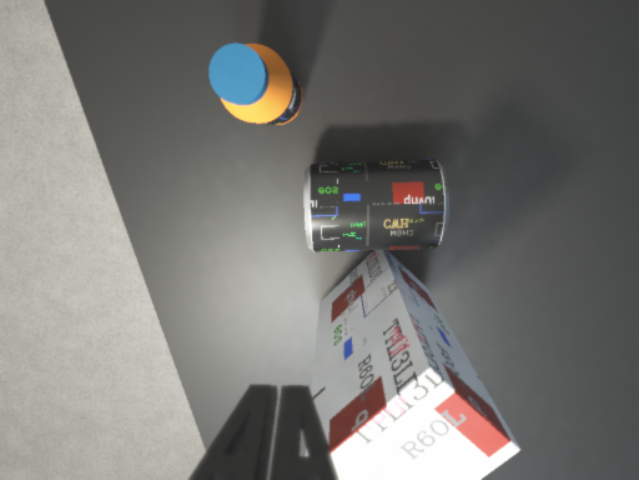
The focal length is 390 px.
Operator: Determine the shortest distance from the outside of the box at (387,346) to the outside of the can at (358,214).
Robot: 0.7 centimeters
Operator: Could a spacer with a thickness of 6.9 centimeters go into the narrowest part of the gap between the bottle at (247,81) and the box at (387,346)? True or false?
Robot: True
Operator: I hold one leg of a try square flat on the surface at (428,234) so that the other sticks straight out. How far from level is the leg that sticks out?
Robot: 61°
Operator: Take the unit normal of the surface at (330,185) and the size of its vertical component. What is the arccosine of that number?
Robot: 38°
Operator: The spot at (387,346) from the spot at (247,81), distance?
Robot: 16.5 centimeters
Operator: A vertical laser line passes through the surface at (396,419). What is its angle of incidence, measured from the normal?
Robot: 0°
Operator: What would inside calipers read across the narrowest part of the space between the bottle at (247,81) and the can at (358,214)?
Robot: 4.0 centimeters
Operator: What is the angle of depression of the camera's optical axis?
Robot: 74°
